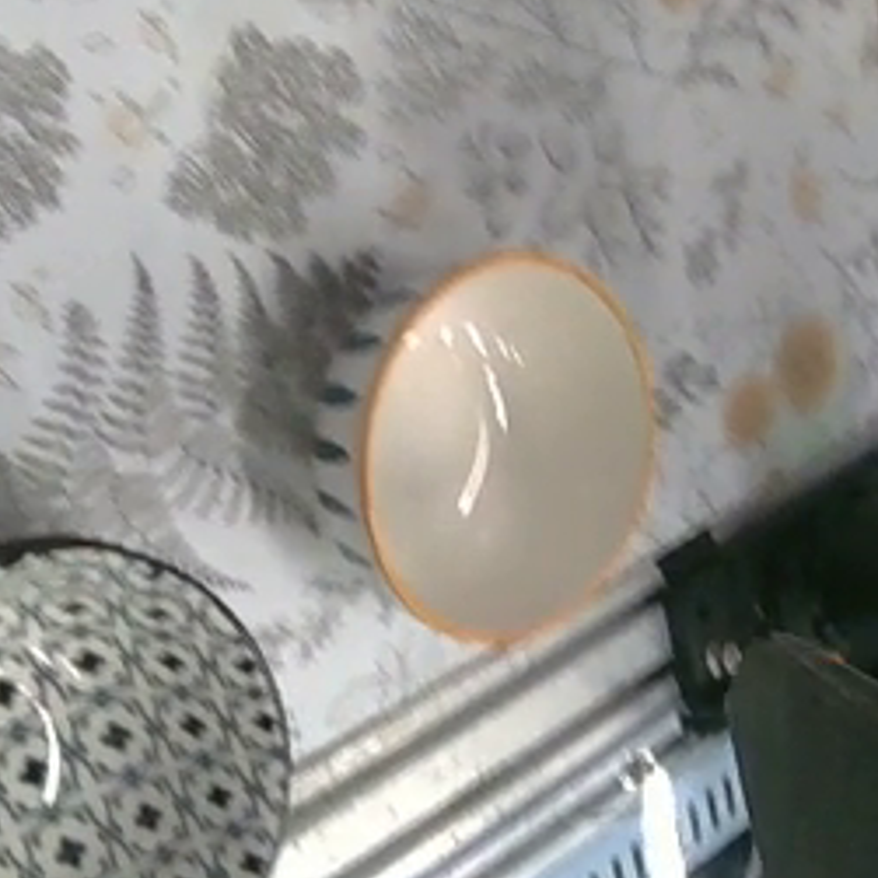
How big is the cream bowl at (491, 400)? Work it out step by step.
Physical span ≈ 11.0 cm
Edge pixels: (486, 257), (486, 641)
Apparent span = 641 − 257 = 384 px
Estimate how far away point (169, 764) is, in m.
0.344
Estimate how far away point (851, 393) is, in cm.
56.9
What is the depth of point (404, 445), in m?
0.423
